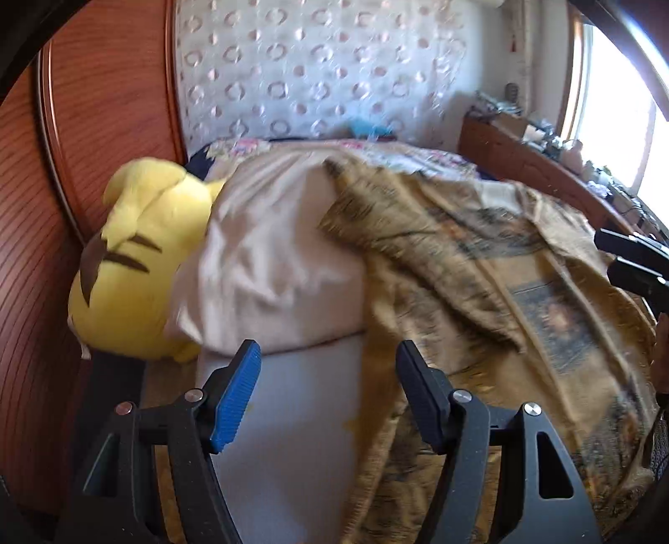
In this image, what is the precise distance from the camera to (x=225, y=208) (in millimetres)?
211

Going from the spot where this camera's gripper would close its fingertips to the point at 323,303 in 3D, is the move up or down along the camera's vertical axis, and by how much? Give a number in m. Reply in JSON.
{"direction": "up", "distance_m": 0.021}

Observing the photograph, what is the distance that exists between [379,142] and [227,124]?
114.2 centimetres

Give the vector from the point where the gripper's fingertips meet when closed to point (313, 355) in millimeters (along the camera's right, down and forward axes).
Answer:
(-8, 7, 14)

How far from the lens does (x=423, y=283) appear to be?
0.164 meters

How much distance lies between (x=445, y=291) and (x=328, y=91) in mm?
1899

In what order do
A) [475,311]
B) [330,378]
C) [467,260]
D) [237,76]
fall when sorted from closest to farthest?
1. [330,378]
2. [475,311]
3. [467,260]
4. [237,76]

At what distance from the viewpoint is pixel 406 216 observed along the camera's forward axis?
214mm

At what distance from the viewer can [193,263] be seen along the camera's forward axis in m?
0.161

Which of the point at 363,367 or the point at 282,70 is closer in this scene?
the point at 363,367

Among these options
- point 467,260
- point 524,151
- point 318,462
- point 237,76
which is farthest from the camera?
point 237,76

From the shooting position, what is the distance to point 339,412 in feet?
0.398

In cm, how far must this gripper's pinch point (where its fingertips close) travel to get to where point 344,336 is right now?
2.5

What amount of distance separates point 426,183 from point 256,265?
251 millimetres

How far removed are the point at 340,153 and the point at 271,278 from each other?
0.206 metres

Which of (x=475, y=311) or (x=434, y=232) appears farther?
(x=434, y=232)

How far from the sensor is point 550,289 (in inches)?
7.19

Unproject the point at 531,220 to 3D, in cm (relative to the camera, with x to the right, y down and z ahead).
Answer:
(27.7, -8.3, 26.4)

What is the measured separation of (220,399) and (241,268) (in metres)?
0.103

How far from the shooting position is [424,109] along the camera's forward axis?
157.6 centimetres

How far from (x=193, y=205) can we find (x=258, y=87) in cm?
158.7

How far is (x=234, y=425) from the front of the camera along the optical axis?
0.076 meters

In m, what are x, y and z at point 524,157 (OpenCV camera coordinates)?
(1.251, -0.788, 1.148)

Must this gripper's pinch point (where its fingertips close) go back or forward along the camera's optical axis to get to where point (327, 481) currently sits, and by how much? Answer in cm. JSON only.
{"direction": "back", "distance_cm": 3.6}

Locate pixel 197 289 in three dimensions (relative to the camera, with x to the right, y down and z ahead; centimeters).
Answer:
(-7.9, 0.5, 14.4)

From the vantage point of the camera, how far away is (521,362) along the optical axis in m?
0.136

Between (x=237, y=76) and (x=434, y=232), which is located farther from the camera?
(x=237, y=76)
